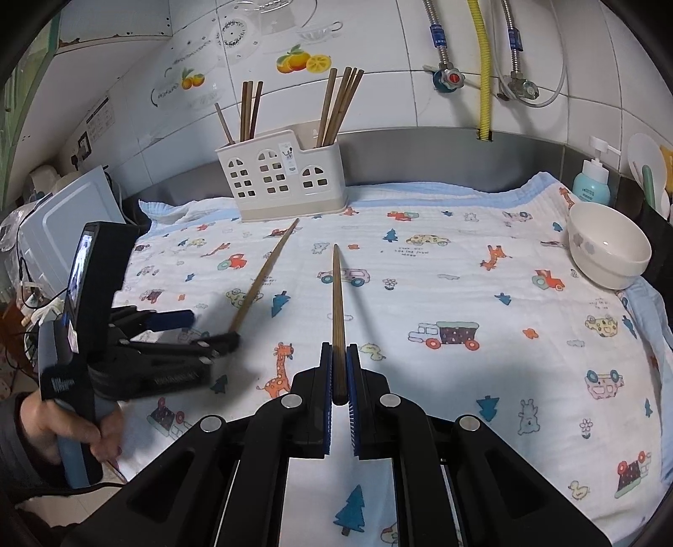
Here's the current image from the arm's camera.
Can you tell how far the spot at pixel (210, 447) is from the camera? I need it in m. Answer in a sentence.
The distance between the lens and the spot at pixel (210, 447) is 0.055 m.
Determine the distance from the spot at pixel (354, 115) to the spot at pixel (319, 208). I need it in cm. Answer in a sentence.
The vector from the spot at pixel (354, 115) to the spot at pixel (319, 208) has a length of 18.9 cm.
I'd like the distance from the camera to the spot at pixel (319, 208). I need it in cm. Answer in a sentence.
From the viewpoint of this photo, the spot at pixel (319, 208) is 39.5 cm away.
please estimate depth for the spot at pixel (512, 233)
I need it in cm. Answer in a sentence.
The depth of the spot at pixel (512, 233) is 27.6 cm.
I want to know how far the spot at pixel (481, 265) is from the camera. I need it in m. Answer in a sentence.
In camera coordinates, the spot at pixel (481, 265) has a depth of 0.244 m.
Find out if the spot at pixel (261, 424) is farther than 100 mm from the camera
No.
